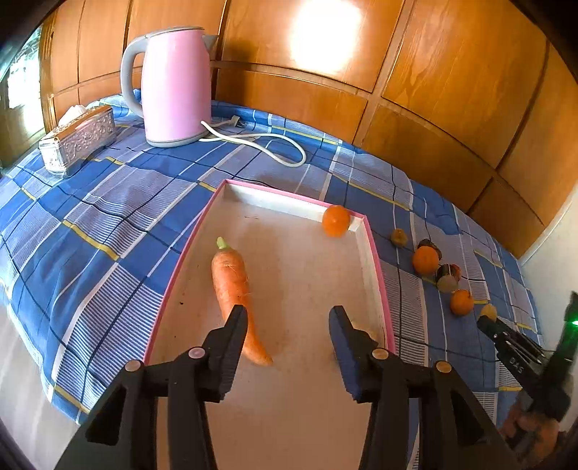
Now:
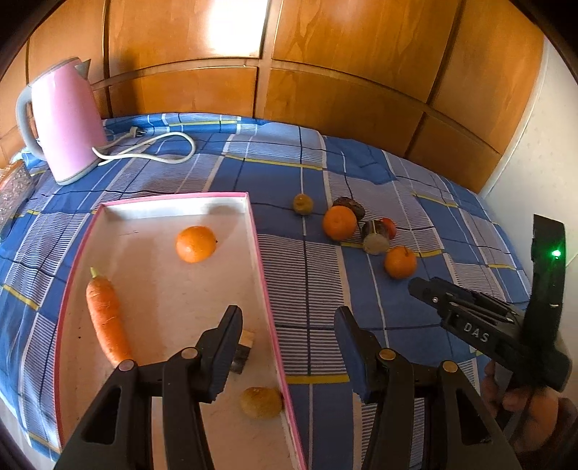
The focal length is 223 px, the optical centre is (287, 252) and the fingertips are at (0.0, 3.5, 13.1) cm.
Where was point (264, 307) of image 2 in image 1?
[384, 313]
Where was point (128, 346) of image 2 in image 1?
[253, 326]
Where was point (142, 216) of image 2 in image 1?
[262, 205]
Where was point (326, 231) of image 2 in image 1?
[414, 265]
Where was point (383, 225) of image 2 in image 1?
[454, 270]
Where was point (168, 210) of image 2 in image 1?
[290, 208]
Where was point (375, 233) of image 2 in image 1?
[450, 275]
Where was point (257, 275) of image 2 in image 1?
[375, 288]
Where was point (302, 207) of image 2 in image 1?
[399, 240]
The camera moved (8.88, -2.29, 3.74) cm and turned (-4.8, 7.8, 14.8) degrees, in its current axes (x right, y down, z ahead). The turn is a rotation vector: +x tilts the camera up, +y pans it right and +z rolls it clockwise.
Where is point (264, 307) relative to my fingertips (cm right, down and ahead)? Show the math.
Match in image 1: (384, 313)
Lens distortion: too large to triangulate
Depth by eye ≈ 16.2 cm
Right of the camera ≈ -1.7 cm
Down from the camera ≈ 4.2 cm
From the fingertips = (right, down, depth) − fingertips = (-1.7, 4.2, 16.2) − (0.0, 3.5, 13.1) = (-1.7, 0.7, 3.1) cm
Would closing now pinch that exact spot? no
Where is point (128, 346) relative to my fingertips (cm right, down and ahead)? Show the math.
Match in image 1: (253, 326)
Lens distortion: too large to triangulate
Depth by eye ≈ 13.1 cm
Right of the camera ≈ -12.5 cm
Down from the camera ≈ 7.5 cm
From the fingertips = (right, down, depth) − fingertips = (-12.5, 7.5, 13.1) − (0.0, 3.5, 13.1) = (-12.5, 4.0, 0.0) cm
Would closing now pinch that exact spot? no
